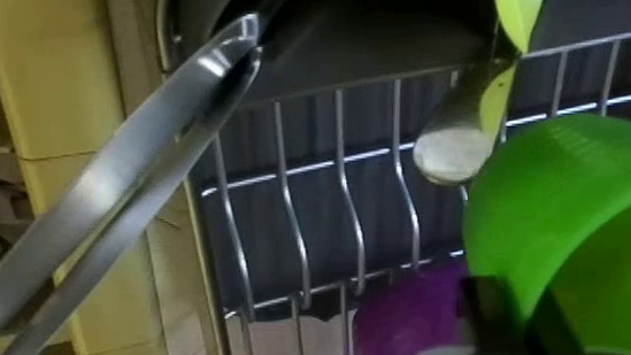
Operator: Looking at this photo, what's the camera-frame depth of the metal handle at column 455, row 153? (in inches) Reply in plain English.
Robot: Along the camera's viewing axis, the metal handle at column 455, row 153 is 10.0 inches out.
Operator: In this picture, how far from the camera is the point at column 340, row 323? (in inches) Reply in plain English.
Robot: The point at column 340, row 323 sits 20.8 inches from the camera.
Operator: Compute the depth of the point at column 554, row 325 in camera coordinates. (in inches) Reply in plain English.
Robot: The estimated depth of the point at column 554, row 325 from the camera is 5.6 inches.
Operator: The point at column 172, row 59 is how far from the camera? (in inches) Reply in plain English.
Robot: By my estimate, the point at column 172, row 59 is 11.3 inches from the camera.
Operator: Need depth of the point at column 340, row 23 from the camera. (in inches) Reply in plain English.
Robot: The point at column 340, row 23 sits 11.7 inches from the camera.
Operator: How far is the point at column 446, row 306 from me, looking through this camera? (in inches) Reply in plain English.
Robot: The point at column 446, row 306 sits 17.2 inches from the camera.
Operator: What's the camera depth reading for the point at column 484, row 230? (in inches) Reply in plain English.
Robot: The point at column 484, row 230 is at a depth of 7.4 inches.
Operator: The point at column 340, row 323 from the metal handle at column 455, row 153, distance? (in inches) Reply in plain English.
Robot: The direct distance between the point at column 340, row 323 and the metal handle at column 455, row 153 works out to 11.5 inches.
